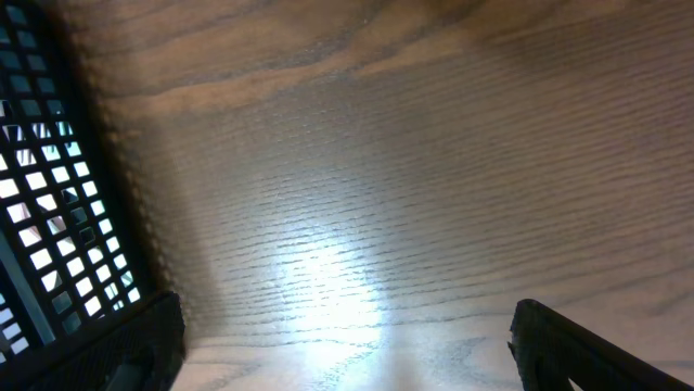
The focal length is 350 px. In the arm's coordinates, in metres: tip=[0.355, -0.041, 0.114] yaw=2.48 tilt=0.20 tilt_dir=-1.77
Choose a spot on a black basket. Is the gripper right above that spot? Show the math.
Black basket: at (76, 275)
Where the gripper would land: (363, 200)
Gap right in the image ~ -0.153 m
Gap up in the image ~ -0.033 m
Image right, in the arm's axes = (cos(yaw), sin(yaw)) = (cos(2.48), sin(2.48)) = (-0.789, 0.614)
Image up, in the arm's axes = (-sin(yaw), cos(yaw)) = (-0.614, -0.789)
Move = gap right * image right + gap up * image up = -0.153 * (-0.789, 0.614) + (-0.033) * (-0.614, -0.789) = (0.141, -0.068) m
Target = tip + move = (0.355, -0.041) + (0.141, -0.068) = (0.496, -0.109) m
Distance to move = sqrt(0.141**2 + (-0.068)**2) = 0.157 m
Lined up (within 0.02 m)? 0.157 >= 0.02, so no
